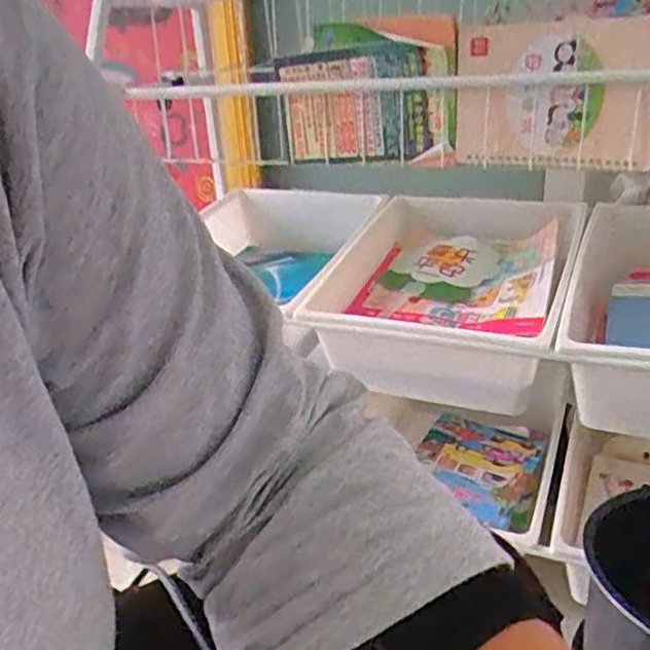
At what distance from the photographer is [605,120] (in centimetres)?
65.5

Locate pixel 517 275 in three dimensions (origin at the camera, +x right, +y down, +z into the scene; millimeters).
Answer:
(255, -66, 855)

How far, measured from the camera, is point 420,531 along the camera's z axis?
237mm

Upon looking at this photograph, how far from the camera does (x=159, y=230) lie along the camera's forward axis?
0.214 metres

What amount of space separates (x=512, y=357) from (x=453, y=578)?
458 millimetres

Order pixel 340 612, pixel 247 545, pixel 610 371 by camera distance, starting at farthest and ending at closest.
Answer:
pixel 610 371, pixel 247 545, pixel 340 612

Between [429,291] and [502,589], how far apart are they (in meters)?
0.616

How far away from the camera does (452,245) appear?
915 mm

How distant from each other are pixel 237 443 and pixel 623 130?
587 mm

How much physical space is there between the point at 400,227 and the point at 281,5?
35.7cm

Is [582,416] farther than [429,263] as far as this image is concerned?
No

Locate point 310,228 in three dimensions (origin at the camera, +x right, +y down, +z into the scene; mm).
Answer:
(-26, -166, 1116)

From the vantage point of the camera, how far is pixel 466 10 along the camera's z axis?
28.79 inches

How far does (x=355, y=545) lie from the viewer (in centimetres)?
23.4

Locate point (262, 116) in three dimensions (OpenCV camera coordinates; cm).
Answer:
(-8.2, -27.5, 85.5)

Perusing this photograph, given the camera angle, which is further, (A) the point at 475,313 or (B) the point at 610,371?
(A) the point at 475,313

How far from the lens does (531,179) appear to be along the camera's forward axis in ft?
2.676

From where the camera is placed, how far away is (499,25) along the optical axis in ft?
2.092

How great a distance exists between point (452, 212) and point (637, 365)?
0.400 m

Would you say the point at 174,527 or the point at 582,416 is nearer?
the point at 174,527

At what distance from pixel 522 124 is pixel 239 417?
1.854 feet

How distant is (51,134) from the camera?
0.598 ft

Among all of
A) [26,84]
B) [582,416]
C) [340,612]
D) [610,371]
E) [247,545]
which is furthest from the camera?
[582,416]
